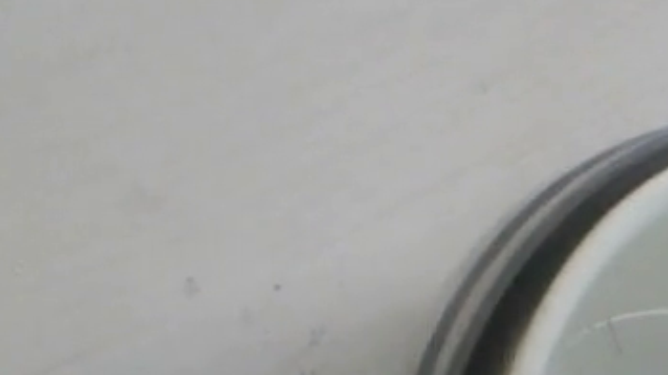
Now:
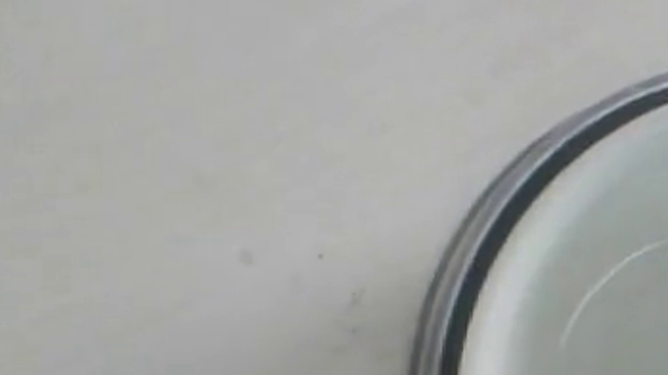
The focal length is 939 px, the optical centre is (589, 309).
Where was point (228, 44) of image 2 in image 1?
[179, 37]
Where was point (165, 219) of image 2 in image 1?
[95, 237]
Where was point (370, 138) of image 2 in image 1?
[340, 154]
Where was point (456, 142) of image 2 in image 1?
[438, 163]
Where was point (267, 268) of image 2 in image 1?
[212, 299]
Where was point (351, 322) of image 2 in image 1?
[308, 364]
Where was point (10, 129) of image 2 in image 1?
out of view
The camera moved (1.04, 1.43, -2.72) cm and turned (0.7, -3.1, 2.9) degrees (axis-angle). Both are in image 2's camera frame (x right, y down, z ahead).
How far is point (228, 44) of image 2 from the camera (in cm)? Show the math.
Same point in image 1: (179, 37)
Lens distortion: small
With the camera's turn undone = (179, 37) rotated by (-0.7, 3.1, -2.9) degrees = (227, 74)
Disparity in y = 74 - 44 = 30 px
Pixels from centre = 74 - 309 = -235 px
Depth = (focal length * move down - pixels from centre * move ahead) / disparity = (939 * 1.43 - (-235) * (-2.72)) / 30 = (1342.77 - 639.2) / 30 = 703.57 / 30 = 23.5 cm
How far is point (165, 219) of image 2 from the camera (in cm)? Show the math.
Same point in image 1: (95, 237)
Lens distortion: small
With the camera's turn undone = (95, 237) rotated by (-0.7, 3.1, -2.9) degrees = (156, 273)
Disparity in y = 273 - 219 = 54 px
Pixels from centre = 273 - 309 = -36 px
Depth = (focal length * move down - pixels from centre * move ahead) / disparity = (939 * 1.43 - (-36) * (-2.72)) / 54 = (1342.77 - 97.92) / 54 = 1244.85 / 54 = 23.1 cm
